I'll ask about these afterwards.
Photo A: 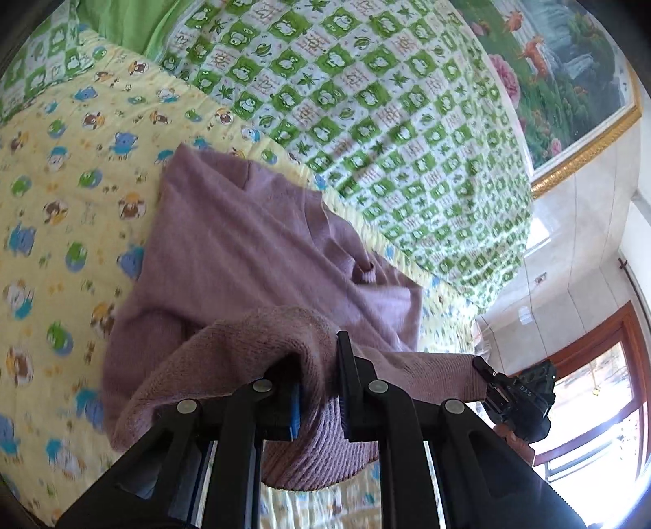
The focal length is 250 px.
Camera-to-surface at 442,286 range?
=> 27.7 in
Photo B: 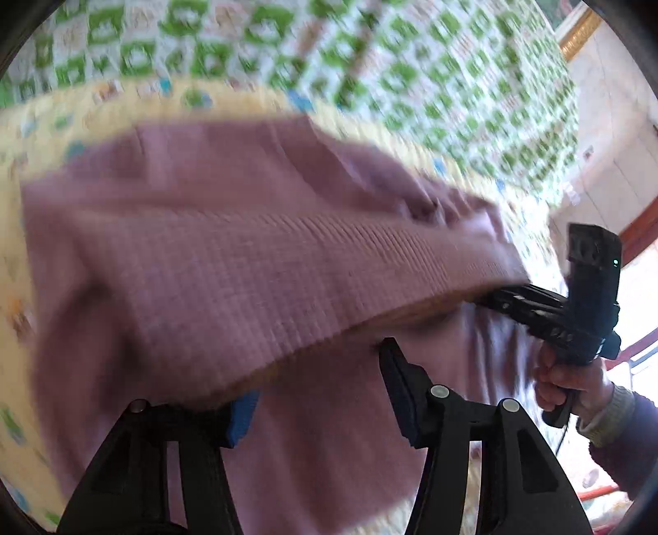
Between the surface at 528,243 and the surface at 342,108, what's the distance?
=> 19.3 in
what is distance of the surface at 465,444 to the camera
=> 2.0 in
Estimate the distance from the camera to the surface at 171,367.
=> 2.6 in
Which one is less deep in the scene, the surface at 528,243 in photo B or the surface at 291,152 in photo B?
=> the surface at 291,152 in photo B
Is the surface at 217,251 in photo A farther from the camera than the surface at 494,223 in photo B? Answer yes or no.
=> no
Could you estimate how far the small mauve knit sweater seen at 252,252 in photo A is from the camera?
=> 10.3 in
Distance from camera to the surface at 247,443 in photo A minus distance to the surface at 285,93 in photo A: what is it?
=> -10.2 in
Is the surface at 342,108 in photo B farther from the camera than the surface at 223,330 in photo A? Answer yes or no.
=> yes
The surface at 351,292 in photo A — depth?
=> 13.3 in
